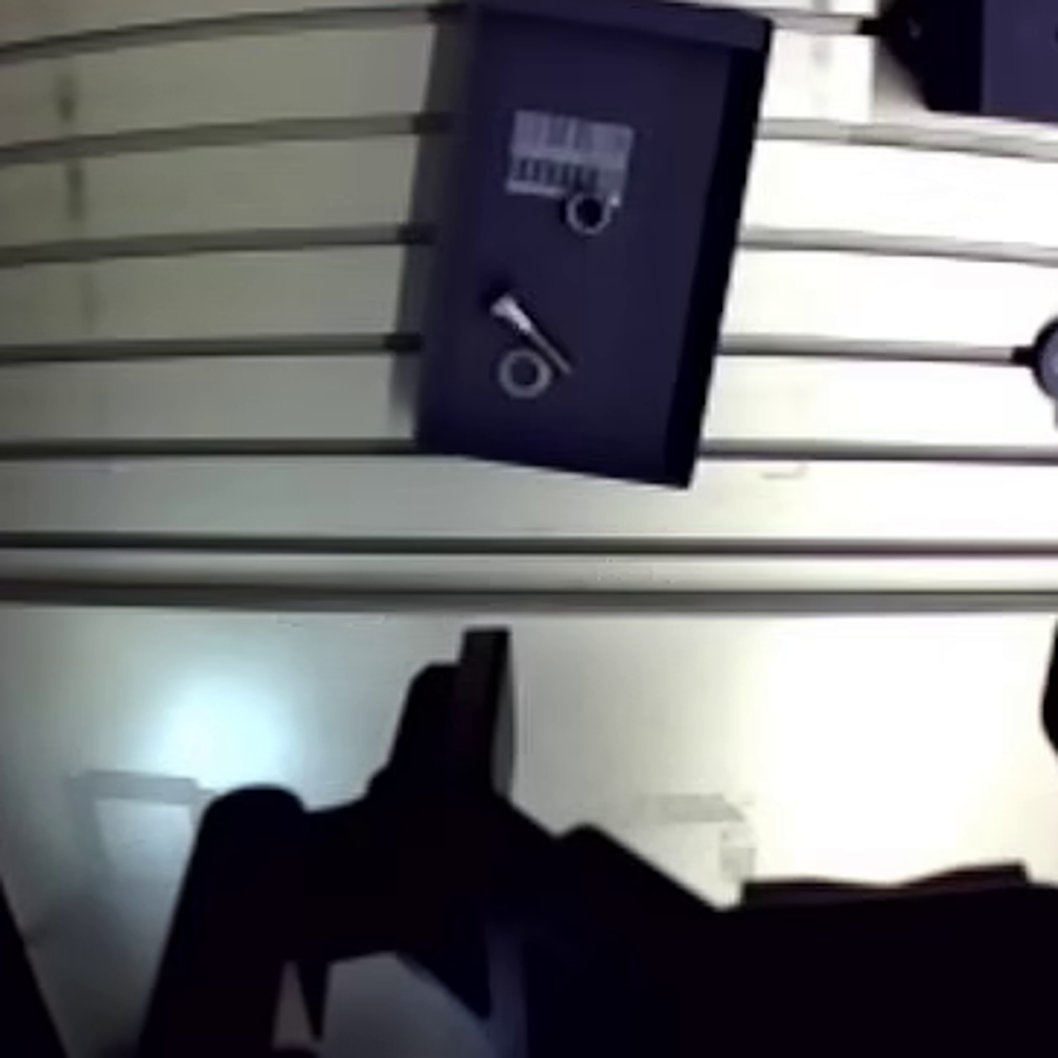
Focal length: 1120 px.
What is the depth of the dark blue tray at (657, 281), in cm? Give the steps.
Actual size ~ 12.7 cm
Opposite edges: (442, 210), (734, 253)
Apparent size = sqrt((734 - 442)**2 + (253 - 210)**2) = 295 px
Depth = focal length * actual size / apparent size = 1120 * 12.7 / 295 = 48.2 cm
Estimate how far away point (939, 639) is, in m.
0.55
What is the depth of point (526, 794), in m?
0.58
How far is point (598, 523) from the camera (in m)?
0.54
